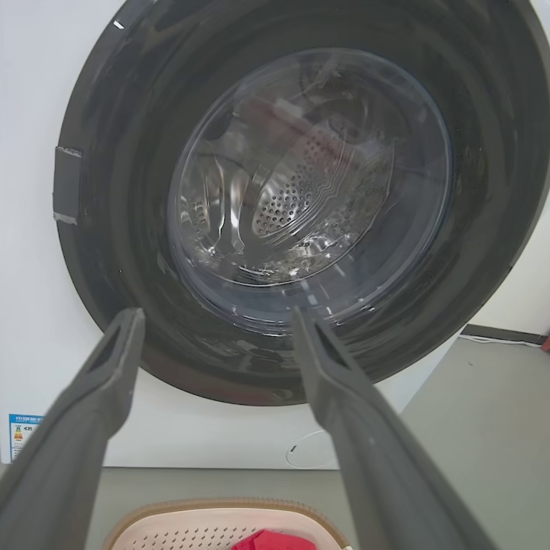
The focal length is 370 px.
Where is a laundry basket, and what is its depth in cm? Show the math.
Location: (182, 524)
Edge pixels: (117, 524), (332, 524)
Span in pixels = 332 − 117 = 215 px
True span ≈ 25.6 cm
Distance from the camera = focal length × true span ÷ span in pixels = 370 × 25.6 ÷ 215 = 44.1 cm
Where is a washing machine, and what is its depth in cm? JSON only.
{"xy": [270, 155], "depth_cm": 38.4}
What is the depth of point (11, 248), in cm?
35.5
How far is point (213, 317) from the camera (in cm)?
42.2
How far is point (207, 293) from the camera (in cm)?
42.1
